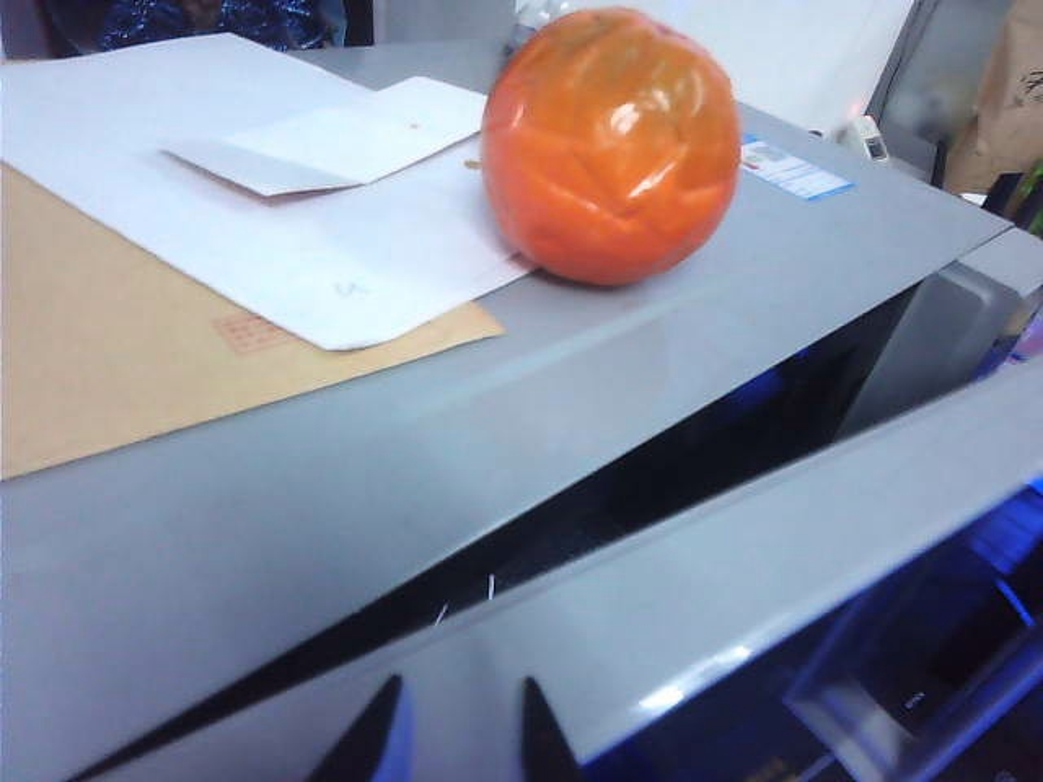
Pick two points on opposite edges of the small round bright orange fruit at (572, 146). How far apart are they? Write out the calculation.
Actual size ~ 7.2 cm
Edges: (481, 146), (740, 146)
Size in pixels = 740 - 481 = 259 px
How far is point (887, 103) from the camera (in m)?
1.09
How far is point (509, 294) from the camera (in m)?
0.22
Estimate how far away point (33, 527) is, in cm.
13.2
